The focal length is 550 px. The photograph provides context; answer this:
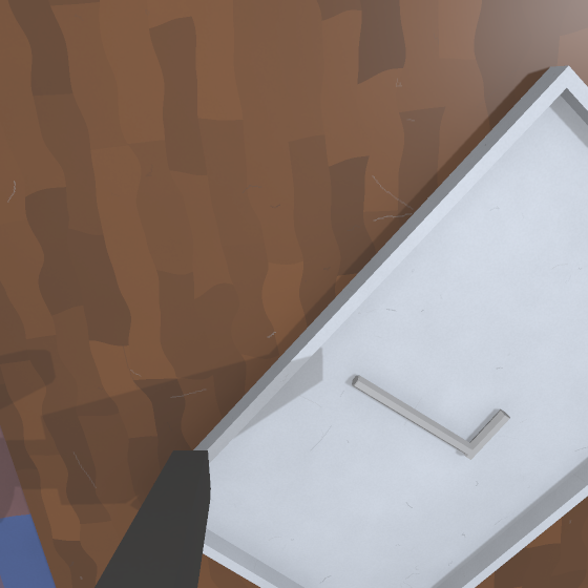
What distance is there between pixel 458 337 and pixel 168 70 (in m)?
0.136

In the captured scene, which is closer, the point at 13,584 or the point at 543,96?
the point at 543,96

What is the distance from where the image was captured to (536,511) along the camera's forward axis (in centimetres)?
23.3

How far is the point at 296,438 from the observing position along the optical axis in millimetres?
217

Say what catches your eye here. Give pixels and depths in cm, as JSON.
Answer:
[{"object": "hex key", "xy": [432, 424], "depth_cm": 21.3}, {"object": "tray", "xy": [444, 358], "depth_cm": 20.8}]

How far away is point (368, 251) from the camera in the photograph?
0.195 m

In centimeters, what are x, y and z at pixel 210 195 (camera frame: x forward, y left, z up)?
(18.5, 2.8, 3.3)

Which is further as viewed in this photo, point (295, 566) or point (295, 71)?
point (295, 566)

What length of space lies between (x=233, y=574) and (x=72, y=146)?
0.190 metres

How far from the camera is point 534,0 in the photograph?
169 mm

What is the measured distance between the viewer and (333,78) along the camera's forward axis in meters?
0.174

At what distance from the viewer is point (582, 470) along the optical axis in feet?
0.748

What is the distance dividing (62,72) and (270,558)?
0.669ft

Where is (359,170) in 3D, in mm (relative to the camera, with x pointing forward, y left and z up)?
(184, -22, 41)

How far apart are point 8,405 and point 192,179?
0.113 meters

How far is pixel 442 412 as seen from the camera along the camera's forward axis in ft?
0.710

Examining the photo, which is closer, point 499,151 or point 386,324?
point 499,151

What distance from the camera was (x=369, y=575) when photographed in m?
0.245
